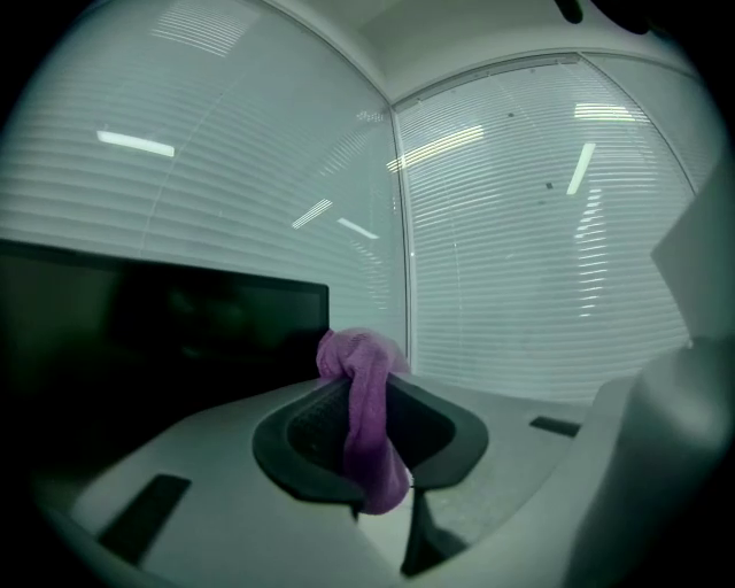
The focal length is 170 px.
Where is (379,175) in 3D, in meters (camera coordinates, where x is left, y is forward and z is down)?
(-0.042, 0.543, -0.415)

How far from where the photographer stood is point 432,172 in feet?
1.928

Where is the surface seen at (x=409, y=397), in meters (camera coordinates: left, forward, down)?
(-0.019, 0.072, 0.049)

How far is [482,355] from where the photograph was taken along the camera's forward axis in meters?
0.459

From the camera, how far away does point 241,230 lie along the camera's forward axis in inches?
8.57

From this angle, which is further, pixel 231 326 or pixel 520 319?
pixel 520 319

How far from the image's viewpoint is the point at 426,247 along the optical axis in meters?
0.599

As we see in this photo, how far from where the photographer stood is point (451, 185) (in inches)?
21.32

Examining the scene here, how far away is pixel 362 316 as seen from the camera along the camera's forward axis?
42.1 cm

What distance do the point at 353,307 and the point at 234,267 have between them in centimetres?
25.4

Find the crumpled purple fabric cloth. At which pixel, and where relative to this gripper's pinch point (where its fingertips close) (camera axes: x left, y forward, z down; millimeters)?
[350,356], offset (18, -13, -16)

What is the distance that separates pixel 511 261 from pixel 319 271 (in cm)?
53.4

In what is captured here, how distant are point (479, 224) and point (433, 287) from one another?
263mm

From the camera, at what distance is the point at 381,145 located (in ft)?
1.923

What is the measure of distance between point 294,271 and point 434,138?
0.813 meters

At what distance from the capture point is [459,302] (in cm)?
51.9

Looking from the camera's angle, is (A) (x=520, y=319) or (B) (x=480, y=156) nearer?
(A) (x=520, y=319)
